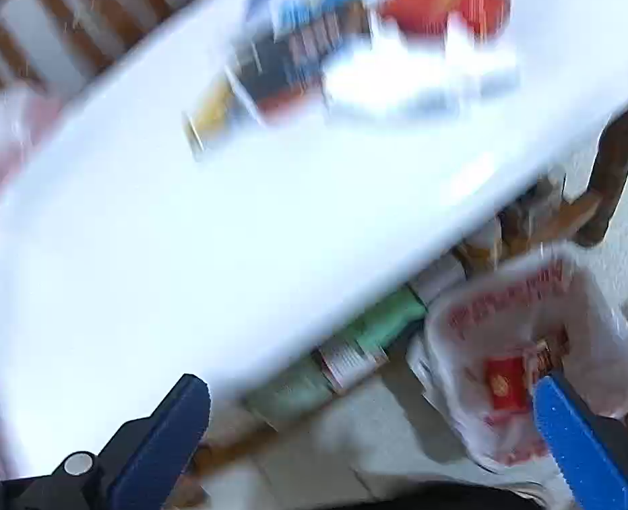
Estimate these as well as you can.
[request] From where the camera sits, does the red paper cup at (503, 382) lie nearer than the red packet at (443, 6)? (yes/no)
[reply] no
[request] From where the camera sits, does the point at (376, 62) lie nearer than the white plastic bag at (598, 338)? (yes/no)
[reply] yes
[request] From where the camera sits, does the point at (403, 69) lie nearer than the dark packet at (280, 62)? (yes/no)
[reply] yes
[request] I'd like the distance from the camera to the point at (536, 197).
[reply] about 47.4 cm
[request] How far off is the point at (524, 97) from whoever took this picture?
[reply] about 21.2 cm
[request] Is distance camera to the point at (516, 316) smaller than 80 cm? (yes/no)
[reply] yes
